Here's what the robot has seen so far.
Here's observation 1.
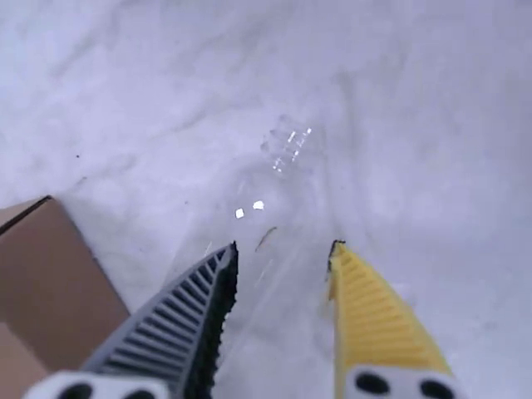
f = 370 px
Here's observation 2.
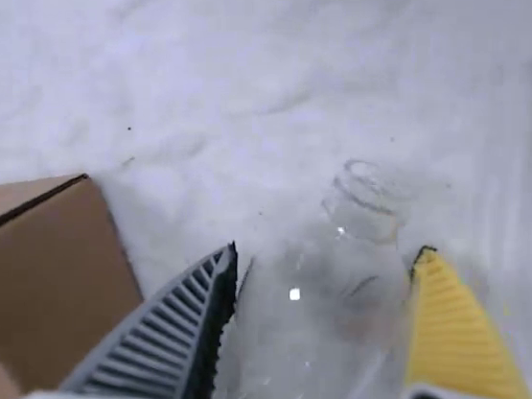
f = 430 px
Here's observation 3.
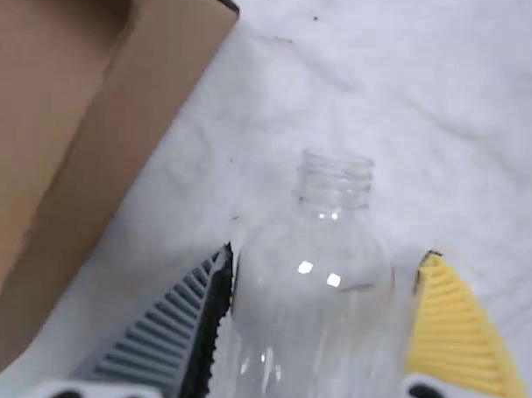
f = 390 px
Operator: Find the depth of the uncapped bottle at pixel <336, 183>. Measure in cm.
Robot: 12.3 cm
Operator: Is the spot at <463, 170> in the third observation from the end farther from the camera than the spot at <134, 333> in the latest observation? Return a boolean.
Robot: true
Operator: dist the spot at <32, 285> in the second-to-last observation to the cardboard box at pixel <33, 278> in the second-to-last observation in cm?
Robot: 0.2 cm
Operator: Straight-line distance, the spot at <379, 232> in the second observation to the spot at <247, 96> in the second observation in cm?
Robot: 5.6 cm
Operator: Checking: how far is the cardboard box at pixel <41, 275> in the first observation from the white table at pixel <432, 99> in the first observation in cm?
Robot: 16.1 cm
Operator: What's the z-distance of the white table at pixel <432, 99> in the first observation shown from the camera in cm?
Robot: 14.0 cm
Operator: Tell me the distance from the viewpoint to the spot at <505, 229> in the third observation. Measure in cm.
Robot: 11.9 cm
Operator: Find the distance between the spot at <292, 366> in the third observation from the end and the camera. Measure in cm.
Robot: 18.9 cm
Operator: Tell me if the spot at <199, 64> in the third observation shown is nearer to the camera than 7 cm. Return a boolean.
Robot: false
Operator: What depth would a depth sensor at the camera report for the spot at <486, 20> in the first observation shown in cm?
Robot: 13.1 cm
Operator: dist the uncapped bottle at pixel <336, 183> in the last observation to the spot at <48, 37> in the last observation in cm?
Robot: 10.1 cm
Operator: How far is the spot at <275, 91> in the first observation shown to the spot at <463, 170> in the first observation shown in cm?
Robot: 8.1 cm
